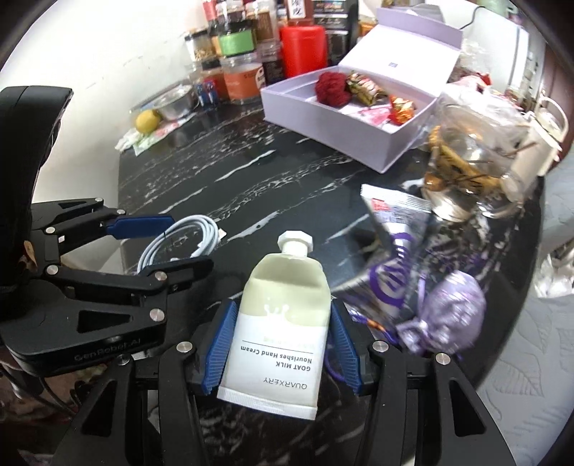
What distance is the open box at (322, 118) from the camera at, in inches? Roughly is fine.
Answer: 10
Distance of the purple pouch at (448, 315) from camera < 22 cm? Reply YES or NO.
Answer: YES.
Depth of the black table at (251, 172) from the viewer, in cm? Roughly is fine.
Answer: 26
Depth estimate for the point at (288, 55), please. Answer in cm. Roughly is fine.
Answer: 34
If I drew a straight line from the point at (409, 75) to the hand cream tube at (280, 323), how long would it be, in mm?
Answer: 463
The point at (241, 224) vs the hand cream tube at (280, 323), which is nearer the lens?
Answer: hand cream tube at (280, 323)
